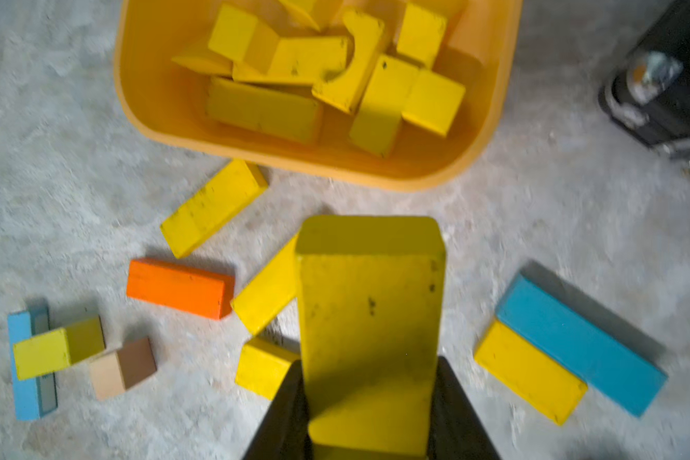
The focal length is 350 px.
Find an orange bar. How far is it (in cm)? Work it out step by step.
Pixel: (183, 288)
Edge pixels: (176, 308), (185, 266)
Apparent size = √((185 - 176)² + (308 - 266)²) = 43 px
Physical size ≈ 3.1 cm
Distance = focal length × physical size / apparent size = 350 × 3.1 / 43 = 25.2 cm
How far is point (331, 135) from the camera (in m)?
0.25
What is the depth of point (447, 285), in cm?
23.5
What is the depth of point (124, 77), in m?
0.24
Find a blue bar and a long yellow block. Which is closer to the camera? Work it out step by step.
Blue bar: pixel (536, 316), depth ≈ 21.1 cm
Long yellow block: pixel (238, 184), depth ≈ 25.8 cm
Comparison: 21.1 < 25.8
Answer: blue bar
